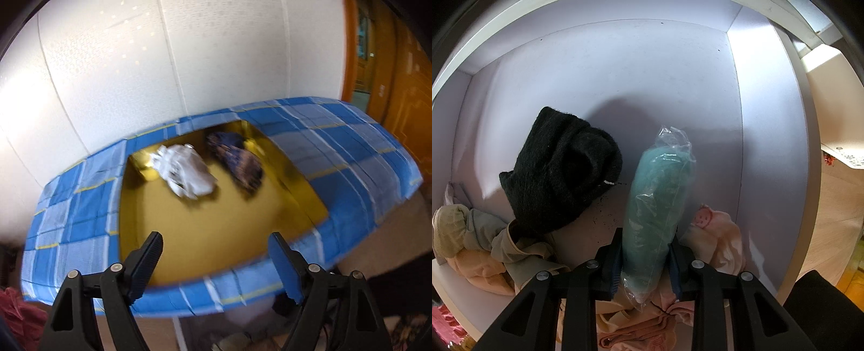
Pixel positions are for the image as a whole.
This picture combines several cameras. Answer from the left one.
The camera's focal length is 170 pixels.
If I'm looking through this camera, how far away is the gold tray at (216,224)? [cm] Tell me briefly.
25.2 centimetres.
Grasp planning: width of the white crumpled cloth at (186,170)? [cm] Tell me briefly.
That'd be about 7.6 centimetres.
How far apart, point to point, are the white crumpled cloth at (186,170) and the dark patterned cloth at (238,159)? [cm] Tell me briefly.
It comes to 8.5 centimetres.
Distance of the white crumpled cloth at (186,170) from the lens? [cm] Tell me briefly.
Around 26.6 centimetres.
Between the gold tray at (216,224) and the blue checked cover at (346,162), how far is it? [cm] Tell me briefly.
Roughly 29.9 centimetres in a straight line.
